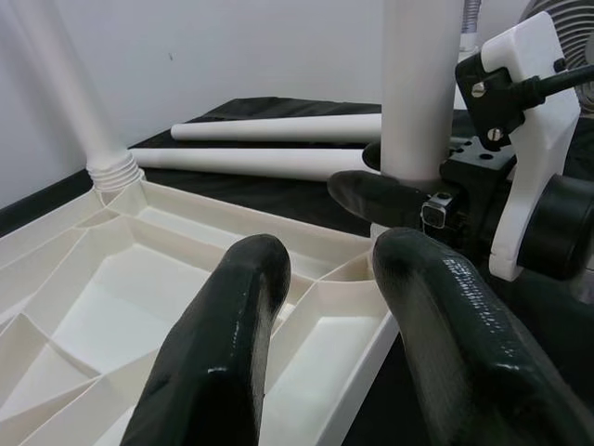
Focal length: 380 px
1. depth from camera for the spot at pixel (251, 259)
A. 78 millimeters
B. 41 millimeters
A
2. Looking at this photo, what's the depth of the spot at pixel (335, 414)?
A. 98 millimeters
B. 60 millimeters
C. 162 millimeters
C
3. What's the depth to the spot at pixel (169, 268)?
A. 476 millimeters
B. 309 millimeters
B
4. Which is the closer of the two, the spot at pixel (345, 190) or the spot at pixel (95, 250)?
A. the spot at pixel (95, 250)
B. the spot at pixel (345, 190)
B
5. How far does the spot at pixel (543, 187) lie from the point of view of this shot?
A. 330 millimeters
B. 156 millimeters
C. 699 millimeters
B
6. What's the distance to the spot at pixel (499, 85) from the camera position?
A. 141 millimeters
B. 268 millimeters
A
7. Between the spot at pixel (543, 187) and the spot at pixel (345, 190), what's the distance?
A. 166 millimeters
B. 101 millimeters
B
